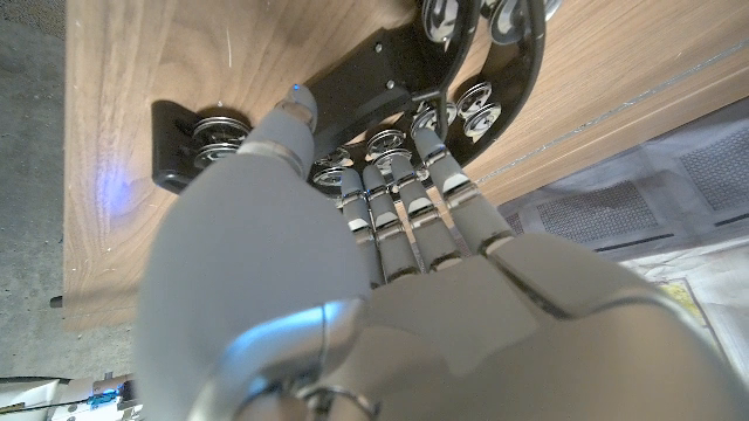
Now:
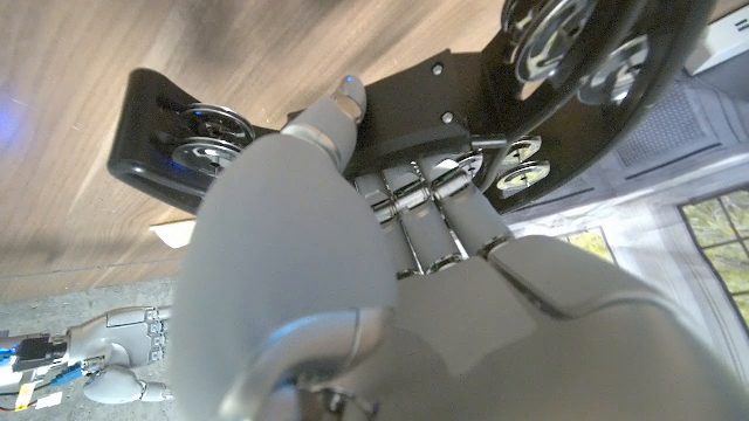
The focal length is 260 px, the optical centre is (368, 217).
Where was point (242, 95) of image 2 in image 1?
hidden
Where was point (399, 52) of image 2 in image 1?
hidden
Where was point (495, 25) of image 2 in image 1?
[556, 99]
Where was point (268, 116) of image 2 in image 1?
hidden
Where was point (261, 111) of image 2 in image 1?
hidden
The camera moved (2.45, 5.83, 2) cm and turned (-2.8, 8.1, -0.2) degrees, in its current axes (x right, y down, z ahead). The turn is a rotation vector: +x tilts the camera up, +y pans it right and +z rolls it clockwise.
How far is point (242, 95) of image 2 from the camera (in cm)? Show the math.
Same point in image 1: hidden, so can't triangulate
Depth ≈ 25.2 cm
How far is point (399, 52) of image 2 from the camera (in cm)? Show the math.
Same point in image 1: hidden, so can't triangulate
Depth ≈ 26.2 cm
